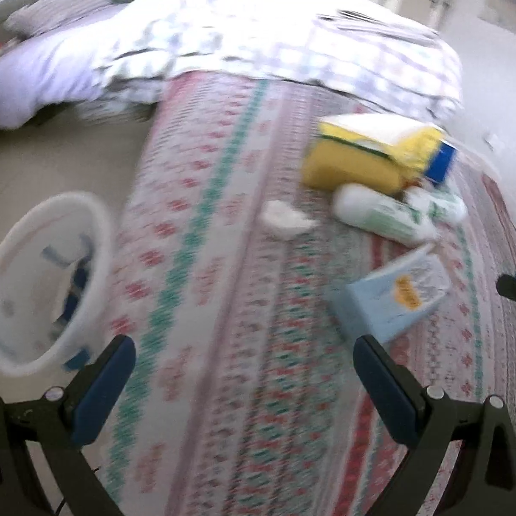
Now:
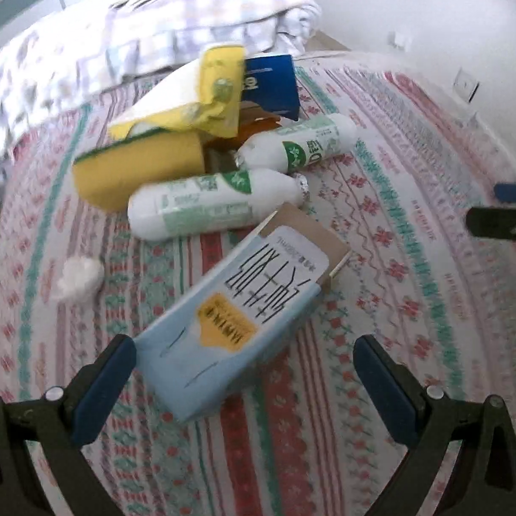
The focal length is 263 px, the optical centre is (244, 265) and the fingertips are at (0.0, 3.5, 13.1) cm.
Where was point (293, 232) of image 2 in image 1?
[438, 260]
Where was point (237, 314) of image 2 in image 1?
[414, 291]
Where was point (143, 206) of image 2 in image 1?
[362, 199]
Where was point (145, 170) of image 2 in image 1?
[369, 175]
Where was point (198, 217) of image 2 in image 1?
[385, 223]
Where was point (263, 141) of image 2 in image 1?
[423, 195]
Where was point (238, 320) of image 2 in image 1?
[414, 295]
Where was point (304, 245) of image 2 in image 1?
[442, 270]
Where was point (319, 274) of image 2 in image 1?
[446, 289]
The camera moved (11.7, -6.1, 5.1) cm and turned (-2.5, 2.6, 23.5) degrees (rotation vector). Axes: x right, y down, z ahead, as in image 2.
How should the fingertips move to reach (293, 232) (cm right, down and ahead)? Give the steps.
Same point in image 1: (438, 260)
Lens distortion: too large to triangulate
Estimated depth ≈ 13.5 cm
Right of the camera = (x − centre x) × depth ÷ focal length = (293 − 244) × 13.5 ÷ 263 = 2.5 cm
Down from the camera = (y − centre y) × depth ÷ focal length = (232 − 265) × 13.5 ÷ 263 = -1.7 cm
Offset = (right, down, depth) − fingertips = (2.5, -1.7, 13.5) − (0.0, 3.5, 13.1) = (2.5, -5.2, 0.4) cm
Is that point where the fingertips would close? no
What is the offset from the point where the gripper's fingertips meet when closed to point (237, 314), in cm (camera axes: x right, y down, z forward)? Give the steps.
Same point in image 1: (414, 291)
Lens distortion: too large to triangulate
Estimated depth ≈ 11.9 cm
Right of the camera = (x − centre x) × depth ÷ focal length = (237 − 244) × 11.9 ÷ 263 = -0.3 cm
Down from the camera = (y − centre y) × depth ÷ focal length = (314 − 265) × 11.9 ÷ 263 = 2.2 cm
Offset = (right, down, depth) − fingertips = (-0.3, 2.2, 11.9) − (0.0, 3.5, 13.1) = (-0.3, -1.3, -1.2) cm
Is that point where the fingertips would close? maybe
